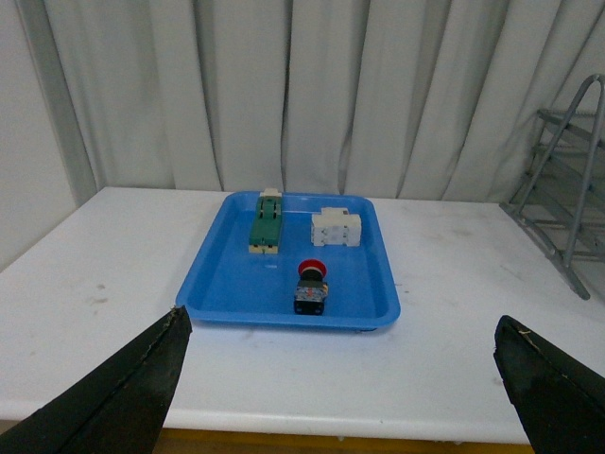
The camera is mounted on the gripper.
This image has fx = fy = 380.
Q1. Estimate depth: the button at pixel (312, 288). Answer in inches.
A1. roughly 18.2 inches

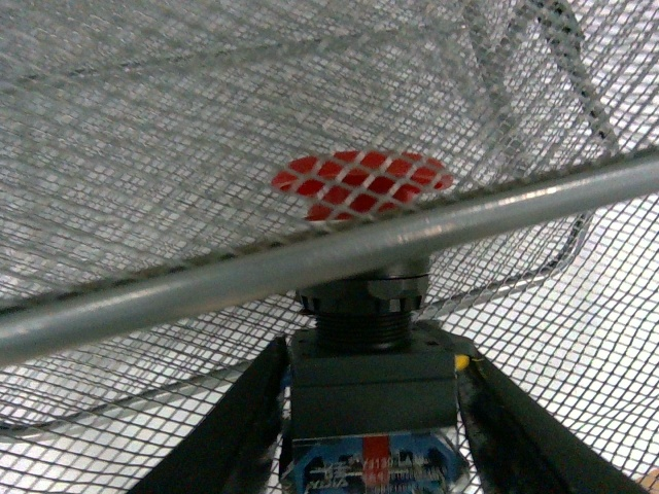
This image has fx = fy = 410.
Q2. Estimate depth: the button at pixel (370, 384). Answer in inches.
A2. roughly 3.0 inches

